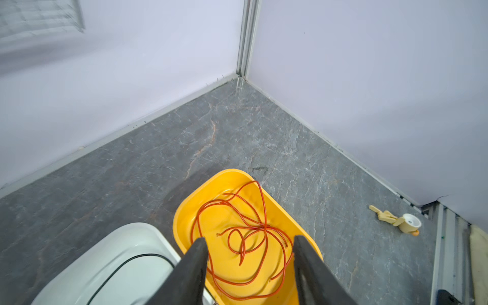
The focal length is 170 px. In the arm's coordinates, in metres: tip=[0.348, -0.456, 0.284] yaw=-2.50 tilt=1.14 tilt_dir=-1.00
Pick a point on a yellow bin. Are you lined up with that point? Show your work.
Yellow bin: at (219, 217)
Spot straight below the gripper: (223, 281)
Error right in the image ≈ -0.016 m
Error up in the image ≈ 0.099 m
Image right, in the arm's axes = (cos(yaw), sin(yaw)) = (cos(-2.50), sin(-2.50)) = (-0.801, -0.598)
Image up, in the arm's axes = (-sin(yaw), cos(yaw)) = (0.598, -0.801)
Move = error right × image right + error up × image up = -0.016 × (-0.801, -0.598) + 0.099 × (0.598, -0.801) = (0.072, -0.070) m
Target = tip + move = (0.348, -0.456) + (0.072, -0.070) = (0.420, -0.526) m
Distance to move = √(0.072² + (-0.070)²) = 0.100 m
Lined up (within 0.02 m)? 0.100 ≥ 0.02, so no
